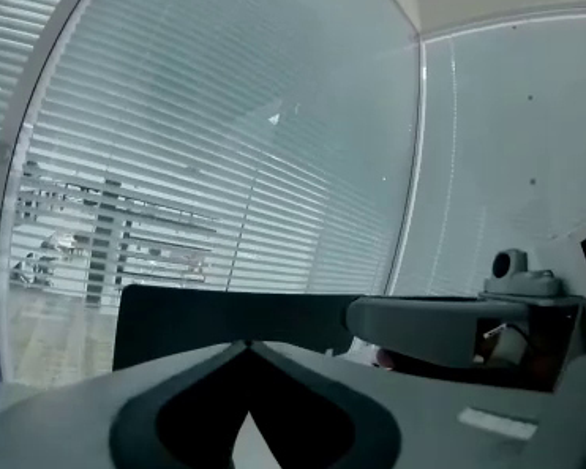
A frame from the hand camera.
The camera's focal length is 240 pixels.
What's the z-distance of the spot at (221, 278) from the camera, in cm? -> 49 centimeters.
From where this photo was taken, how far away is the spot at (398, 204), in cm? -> 95 centimeters.
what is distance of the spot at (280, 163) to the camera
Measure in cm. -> 54 centimeters.
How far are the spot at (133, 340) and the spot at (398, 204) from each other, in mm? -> 987 millimeters.
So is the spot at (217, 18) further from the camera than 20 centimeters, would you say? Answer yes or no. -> Yes.
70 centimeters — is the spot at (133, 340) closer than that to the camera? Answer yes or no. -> Yes.
